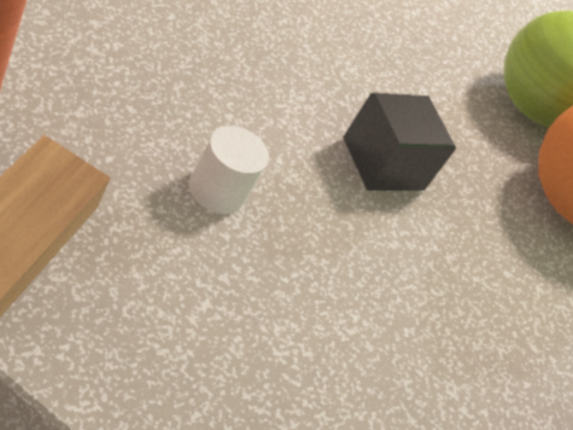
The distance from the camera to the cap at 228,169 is 0.438 m.
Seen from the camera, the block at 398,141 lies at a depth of 0.483 m.
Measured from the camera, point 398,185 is 0.508 m away.
